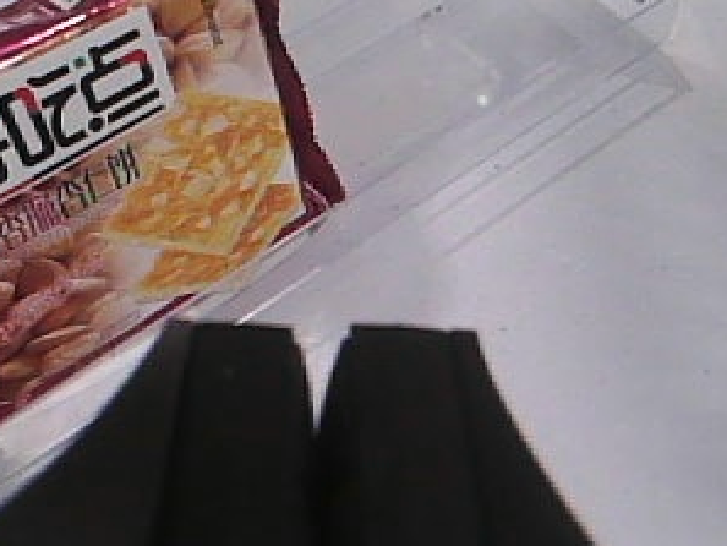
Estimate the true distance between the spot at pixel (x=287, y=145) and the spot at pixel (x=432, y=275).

0.078 metres

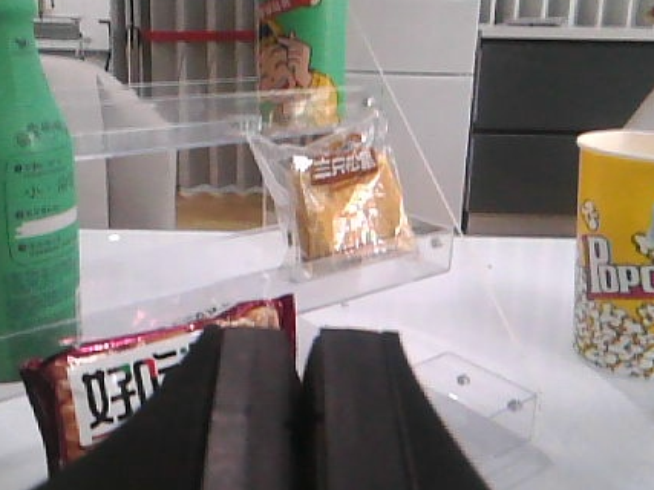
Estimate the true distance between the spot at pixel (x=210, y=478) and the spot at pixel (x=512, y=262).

0.820 metres

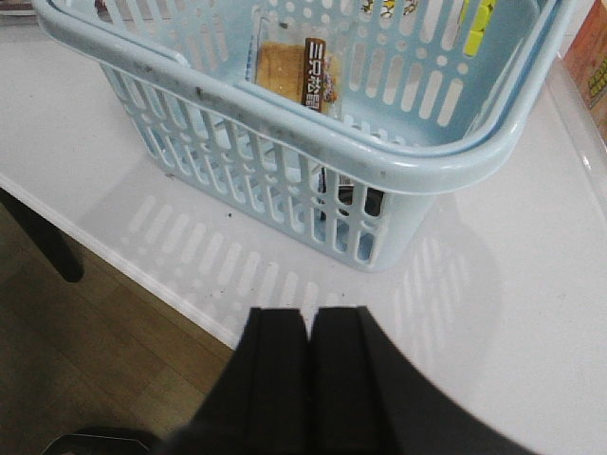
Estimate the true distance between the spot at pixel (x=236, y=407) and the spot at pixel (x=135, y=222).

0.371 metres

